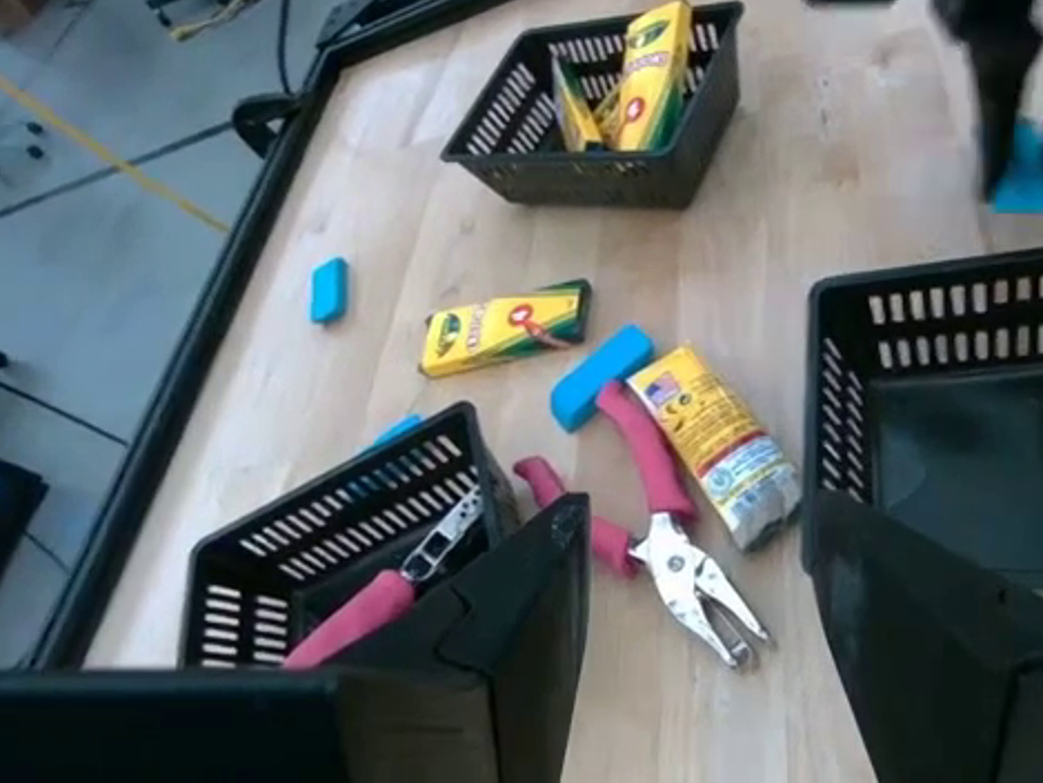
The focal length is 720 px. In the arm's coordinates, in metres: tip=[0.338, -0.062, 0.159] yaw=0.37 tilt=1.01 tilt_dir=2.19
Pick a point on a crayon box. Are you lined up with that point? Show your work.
Crayon box: pixel (503, 328)
Going straight down, the gripper lands at: (841, 721)
Gap right in the image ≈ -0.143 m
Gap up in the image ≈ 0.202 m
Image right, in the arm's axes = (cos(yaw), sin(yaw)) = (cos(0.37), sin(0.37)) = (0.932, 0.362)
Image up, in the arm's axes = (-sin(yaw), cos(yaw)) = (-0.362, 0.932)
Move = gap right * image right + gap up * image up = -0.143 * (0.932, 0.362) + 0.202 * (-0.362, 0.932) = (-0.206, 0.136) m
Goal = tip + move = (0.338, -0.062) + (-0.206, 0.136) = (0.132, 0.074) m
Distance to move = sqrt((-0.206)^2 + 0.136^2) = 0.247 m
Lined up (within 0.02 m)? 0.247 >= 0.02, so no
